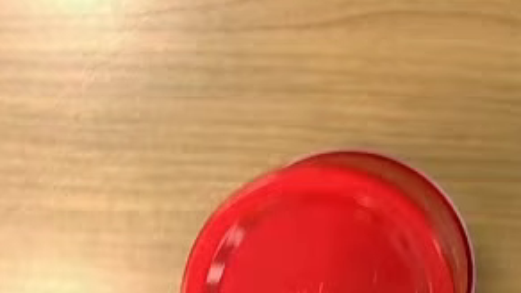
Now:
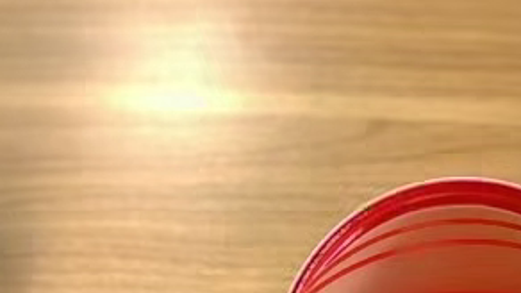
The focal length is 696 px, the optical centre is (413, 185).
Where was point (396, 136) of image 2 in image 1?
[299, 0]
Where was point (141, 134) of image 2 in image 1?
out of view
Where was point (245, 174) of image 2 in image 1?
[120, 40]
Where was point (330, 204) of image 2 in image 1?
[222, 77]
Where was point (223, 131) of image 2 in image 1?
out of view
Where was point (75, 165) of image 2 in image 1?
out of view
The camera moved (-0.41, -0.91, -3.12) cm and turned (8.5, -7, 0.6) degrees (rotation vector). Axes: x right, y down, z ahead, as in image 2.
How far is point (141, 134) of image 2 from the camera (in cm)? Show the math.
Same point in image 1: out of view, so can't triangulate
Estimated depth ≈ 32.8 cm
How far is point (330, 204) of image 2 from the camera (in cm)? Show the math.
Same point in image 1: (222, 77)
Lens distortion: small
Corrected for the turn = (222, 77) rotated by (-8.5, 7, -0.6) degrees = (312, 184)
Parallax in y = 184 − 204 = -20 px
Pixels from centre = 184 − 185 = -1 px
Depth = (focal length × move down − pixels from centre × move ahead) / parallax = (696 × (-0.91) − (-1) × (-3.12)) / (-20) = (-633.36 − 3.12) / (-20) = -636.48 / (-20) = 31.8 cm
